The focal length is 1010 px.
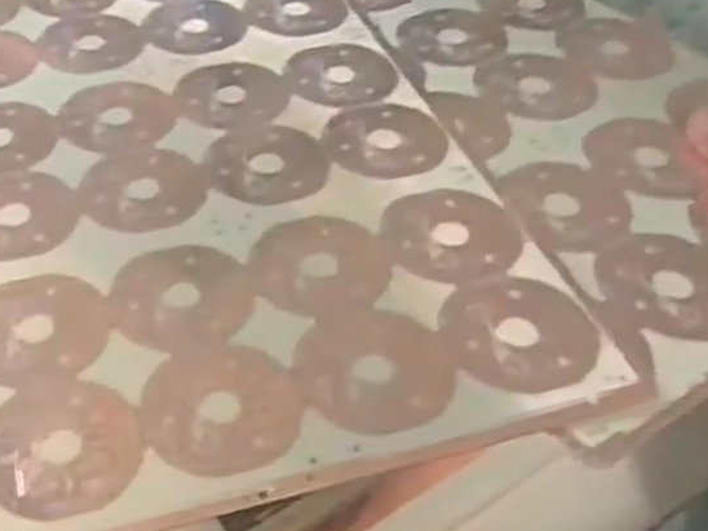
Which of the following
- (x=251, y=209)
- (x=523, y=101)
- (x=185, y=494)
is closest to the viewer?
(x=185, y=494)

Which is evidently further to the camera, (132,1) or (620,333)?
(132,1)

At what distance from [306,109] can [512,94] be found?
10.2 cm

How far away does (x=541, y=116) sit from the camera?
0.500m

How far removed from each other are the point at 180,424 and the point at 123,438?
0.021 m

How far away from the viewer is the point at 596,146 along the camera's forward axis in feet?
1.603

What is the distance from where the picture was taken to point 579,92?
1.683 ft

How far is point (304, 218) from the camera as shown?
43.5 cm

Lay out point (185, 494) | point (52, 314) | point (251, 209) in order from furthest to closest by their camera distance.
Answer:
point (251, 209), point (52, 314), point (185, 494)

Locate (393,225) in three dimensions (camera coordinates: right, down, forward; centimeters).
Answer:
(1.6, -1.7, 43.9)

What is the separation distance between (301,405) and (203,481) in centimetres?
4.8

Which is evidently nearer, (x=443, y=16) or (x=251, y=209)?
(x=251, y=209)

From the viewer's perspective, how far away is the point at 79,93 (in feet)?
1.621

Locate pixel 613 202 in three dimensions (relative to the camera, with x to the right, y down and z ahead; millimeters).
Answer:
(110, -28, 460)

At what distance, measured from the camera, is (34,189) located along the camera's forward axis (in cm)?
43.8

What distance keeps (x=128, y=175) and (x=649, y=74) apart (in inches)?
10.45

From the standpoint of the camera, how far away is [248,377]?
377 mm

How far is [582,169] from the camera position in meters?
0.478

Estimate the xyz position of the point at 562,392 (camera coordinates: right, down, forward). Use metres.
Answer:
(0.073, 0.045, 0.383)

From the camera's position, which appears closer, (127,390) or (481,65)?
(127,390)

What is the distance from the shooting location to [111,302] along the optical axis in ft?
1.291

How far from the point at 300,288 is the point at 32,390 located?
0.114m

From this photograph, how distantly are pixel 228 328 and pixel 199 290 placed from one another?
22 mm
